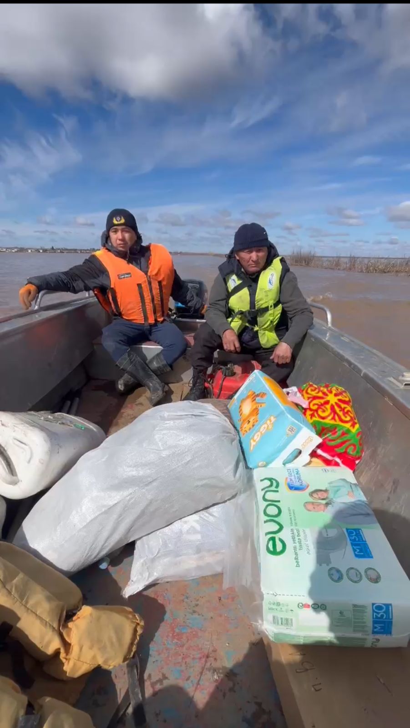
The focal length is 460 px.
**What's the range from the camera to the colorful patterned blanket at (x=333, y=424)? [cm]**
151.1cm

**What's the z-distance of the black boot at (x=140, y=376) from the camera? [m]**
2.435m

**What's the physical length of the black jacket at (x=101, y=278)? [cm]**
96.3cm

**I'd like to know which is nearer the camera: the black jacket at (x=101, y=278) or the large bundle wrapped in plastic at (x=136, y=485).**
the large bundle wrapped in plastic

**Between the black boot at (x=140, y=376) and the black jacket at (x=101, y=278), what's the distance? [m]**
0.594m

